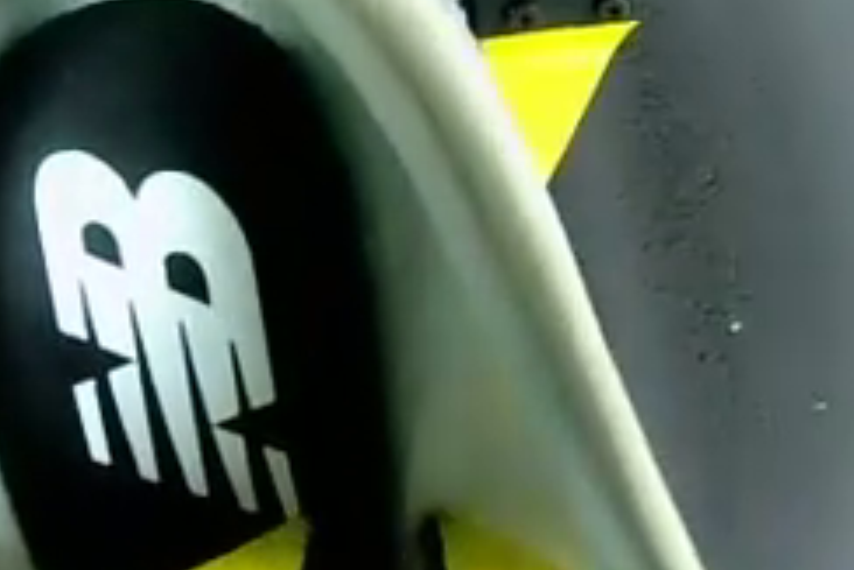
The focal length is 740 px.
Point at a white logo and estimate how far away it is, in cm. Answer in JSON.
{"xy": [152, 274], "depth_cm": 9.3}
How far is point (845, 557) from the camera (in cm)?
13.9
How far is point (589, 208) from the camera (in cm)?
13.7
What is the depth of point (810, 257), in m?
0.137
